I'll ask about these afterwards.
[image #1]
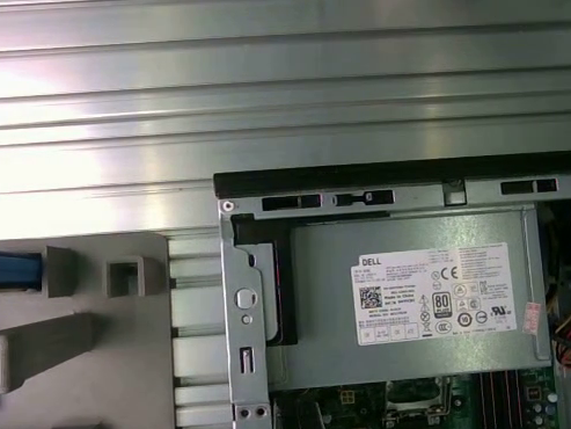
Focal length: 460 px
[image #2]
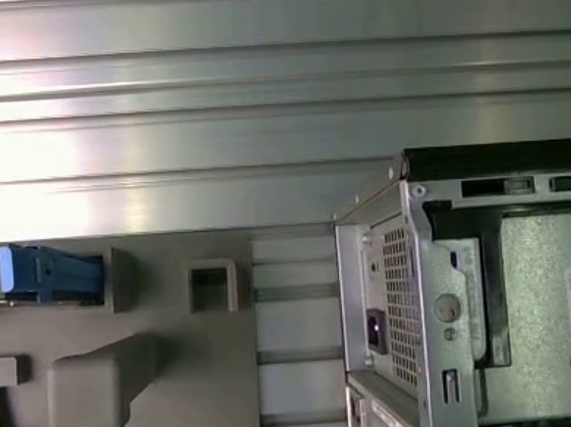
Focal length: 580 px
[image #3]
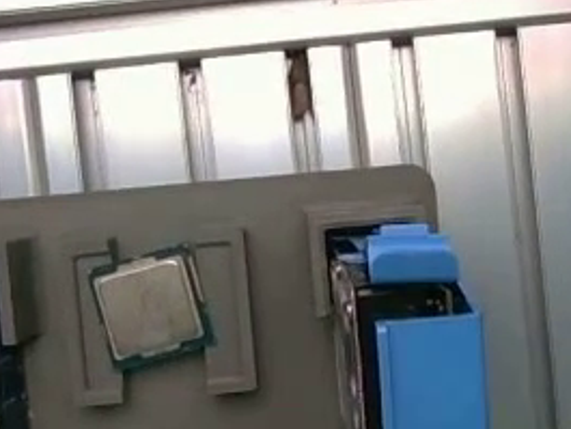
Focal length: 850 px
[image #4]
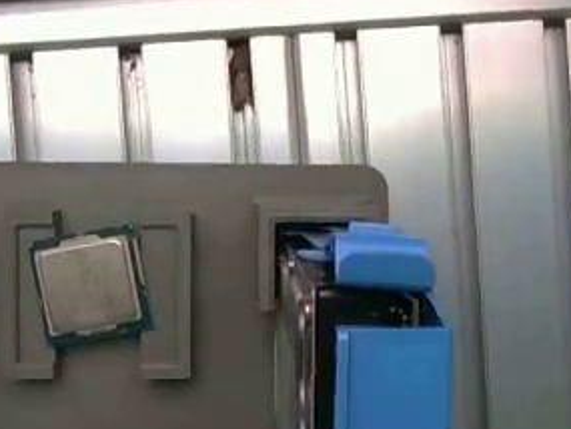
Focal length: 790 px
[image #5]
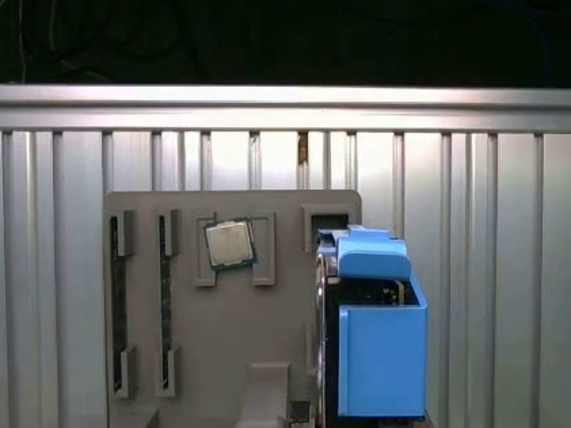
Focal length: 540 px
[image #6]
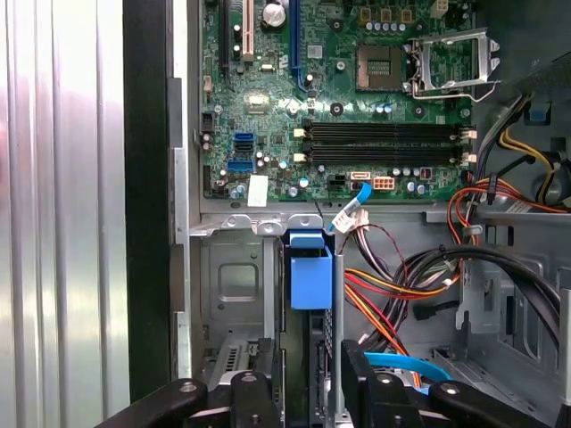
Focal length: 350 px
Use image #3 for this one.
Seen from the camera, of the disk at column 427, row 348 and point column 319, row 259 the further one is point column 319, row 259.
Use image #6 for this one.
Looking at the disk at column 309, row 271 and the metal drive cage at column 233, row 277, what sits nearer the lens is the disk.
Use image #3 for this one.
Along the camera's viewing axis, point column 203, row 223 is 31.2 cm out.
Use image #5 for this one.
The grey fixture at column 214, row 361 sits 44.3 cm from the camera.
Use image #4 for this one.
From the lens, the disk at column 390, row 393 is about 13.2 cm away.
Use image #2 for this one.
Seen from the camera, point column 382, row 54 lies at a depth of 39.3 cm.
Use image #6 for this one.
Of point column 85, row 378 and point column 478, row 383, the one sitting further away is point column 85, row 378.
